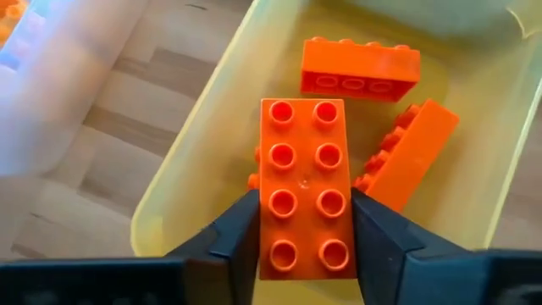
Compute the depth of the orange-red block located at 306,183 in camera coordinates. [millimeters]
95 mm
Along the viewing direction, how far away is pixel 499,158? [millimeters]
114 mm
Estimate the distance between the camera and pixel 423,157. [millimeters]
131 mm
Estimate depth: pixel 342,109. [millimeters]
103 mm
quick q: pixel 213,251 farther from cam than pixel 125,201? Yes or no?
No
